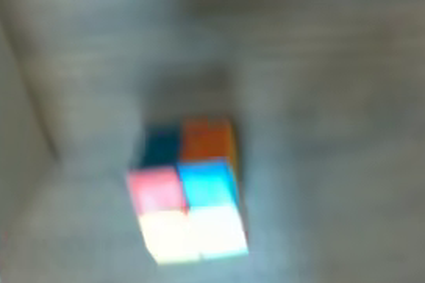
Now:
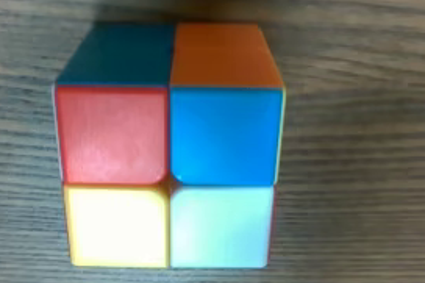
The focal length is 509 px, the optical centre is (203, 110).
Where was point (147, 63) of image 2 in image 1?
[168, 152]
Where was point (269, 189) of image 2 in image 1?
[235, 205]
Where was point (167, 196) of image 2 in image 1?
[188, 215]
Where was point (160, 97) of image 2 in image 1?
[173, 169]
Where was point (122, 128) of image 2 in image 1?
[160, 187]
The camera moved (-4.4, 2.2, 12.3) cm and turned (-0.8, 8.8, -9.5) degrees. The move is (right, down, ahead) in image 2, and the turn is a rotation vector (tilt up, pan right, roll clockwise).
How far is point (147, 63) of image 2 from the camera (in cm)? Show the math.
Same point in image 1: (168, 152)
Lens distortion: small
Without the rotation = (168, 152) rotated by (0.8, -8.8, 9.5) degrees = (82, 133)
Parallax in y = 133 - 63 = 70 px
Pixels from centre = 133 - 110 = 23 px
Depth = (focal length * move down - pixels from centre * move ahead) / parallax = (509 * 2.2 - 23 * 12.3) / 70 = (1119.8 - 282.9) / 70 = 836.9 / 70 = 12.0 cm
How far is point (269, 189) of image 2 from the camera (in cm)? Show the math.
Same point in image 1: (235, 205)
Lens distortion: small
Without the rotation = (235, 205) rotated by (0.8, -8.8, 9.5) degrees = (141, 196)
Parallax in x = 141 - 269 = -128 px
Pixels from centre = 141 - 203 = -62 px
Depth = (focal length * move right - pixels from centre * move ahead) / parallax = (509 * (-4.4) - (-62) * 12.3) / (-128) = (-2239.6 - (-762.6)) / (-128) = -1477 / (-128) = 11.5 cm
